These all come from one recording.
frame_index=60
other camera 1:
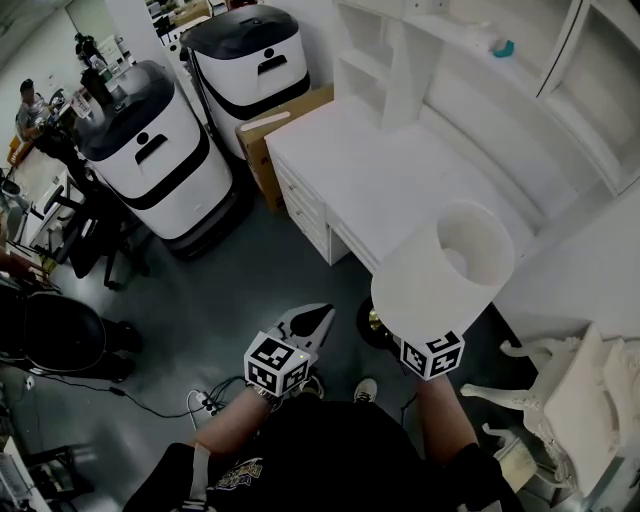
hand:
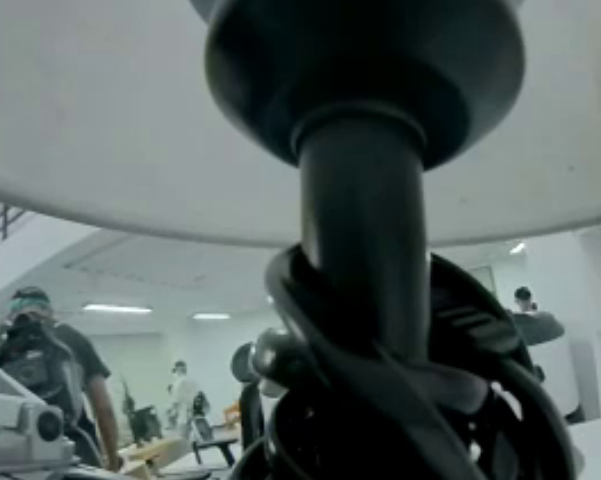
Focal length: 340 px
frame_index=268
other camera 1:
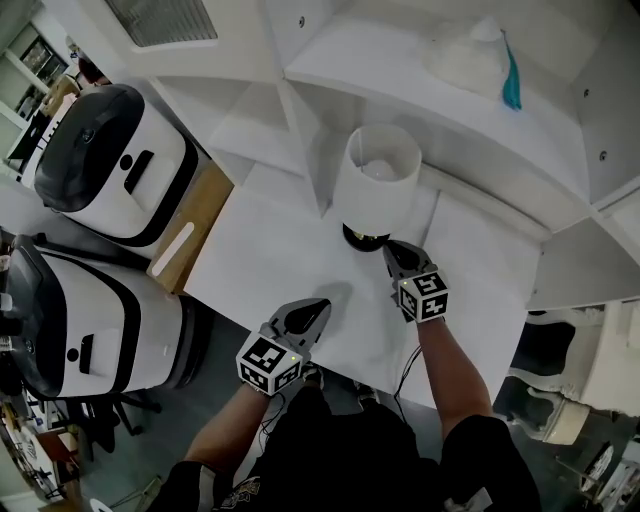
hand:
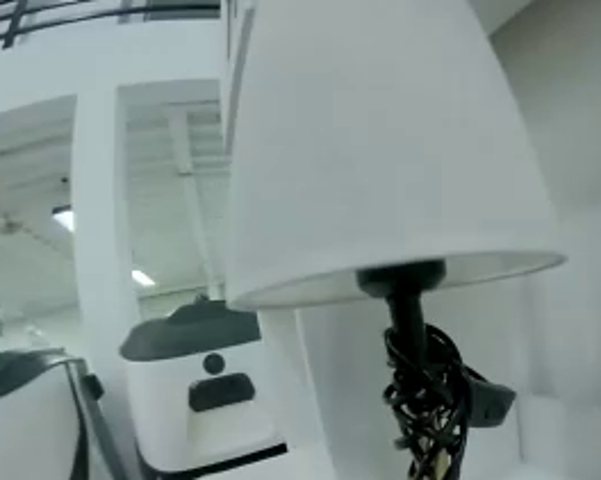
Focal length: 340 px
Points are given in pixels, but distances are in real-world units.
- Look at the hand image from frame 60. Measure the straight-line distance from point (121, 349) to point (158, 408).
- 0.89 metres
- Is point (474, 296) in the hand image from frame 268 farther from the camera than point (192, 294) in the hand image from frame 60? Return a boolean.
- false
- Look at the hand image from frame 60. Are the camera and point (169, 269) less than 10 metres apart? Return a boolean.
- true
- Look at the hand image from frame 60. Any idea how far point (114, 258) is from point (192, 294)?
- 1.18 metres
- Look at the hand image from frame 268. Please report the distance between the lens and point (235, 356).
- 0.87 metres
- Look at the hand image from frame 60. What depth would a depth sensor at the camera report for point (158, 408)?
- 3.95 metres
